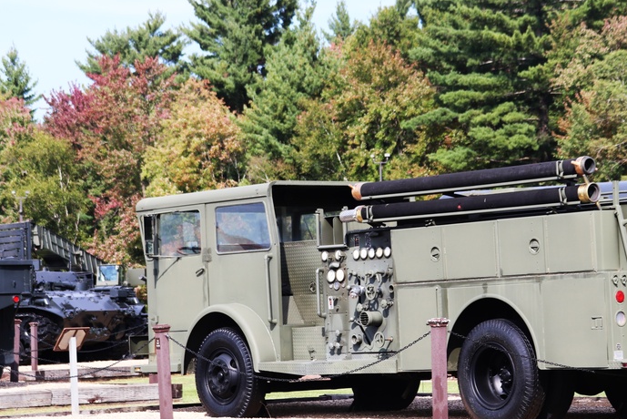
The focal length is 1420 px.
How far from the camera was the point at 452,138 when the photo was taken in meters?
55.8

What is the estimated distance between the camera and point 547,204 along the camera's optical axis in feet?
37.1

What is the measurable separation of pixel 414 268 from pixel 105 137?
63.6 meters

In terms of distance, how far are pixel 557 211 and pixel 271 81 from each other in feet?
181

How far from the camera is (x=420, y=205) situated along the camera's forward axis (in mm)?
12458

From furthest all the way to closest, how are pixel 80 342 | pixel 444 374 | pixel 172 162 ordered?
pixel 172 162 > pixel 80 342 > pixel 444 374

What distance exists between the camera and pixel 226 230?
14.7 m

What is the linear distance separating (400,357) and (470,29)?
4202 cm

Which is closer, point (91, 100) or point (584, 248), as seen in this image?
point (584, 248)

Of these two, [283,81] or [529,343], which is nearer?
[529,343]

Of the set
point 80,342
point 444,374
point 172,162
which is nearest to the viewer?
point 444,374

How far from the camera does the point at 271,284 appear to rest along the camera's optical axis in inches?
554

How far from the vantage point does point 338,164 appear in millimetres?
61947

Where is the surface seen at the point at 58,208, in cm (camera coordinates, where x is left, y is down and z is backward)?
(1320, -7, -7422)

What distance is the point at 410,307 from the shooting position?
40.9 ft

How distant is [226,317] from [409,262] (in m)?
2.74

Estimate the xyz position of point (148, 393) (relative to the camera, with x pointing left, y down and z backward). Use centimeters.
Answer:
(218, 244, -1888)

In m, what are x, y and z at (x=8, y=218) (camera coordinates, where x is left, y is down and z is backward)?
(16.41, 0.47, -77.18)

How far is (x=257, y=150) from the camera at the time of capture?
214 ft

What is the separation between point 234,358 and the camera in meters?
14.2

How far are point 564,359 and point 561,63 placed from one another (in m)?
42.9

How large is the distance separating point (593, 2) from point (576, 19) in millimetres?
1228

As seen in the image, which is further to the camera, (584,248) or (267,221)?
(267,221)
